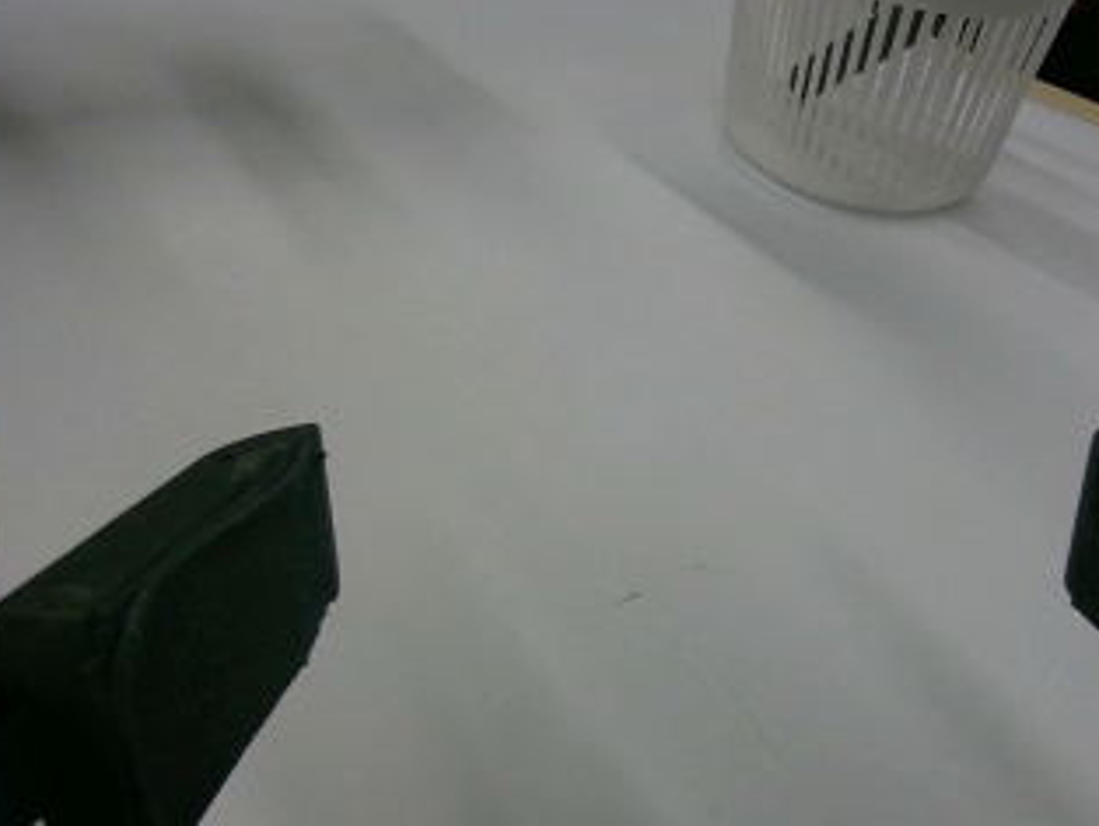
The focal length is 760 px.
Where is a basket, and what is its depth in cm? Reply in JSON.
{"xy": [880, 71], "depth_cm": 27.9}
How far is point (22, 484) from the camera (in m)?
0.192
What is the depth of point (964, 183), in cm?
31.7
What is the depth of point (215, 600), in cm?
6.5
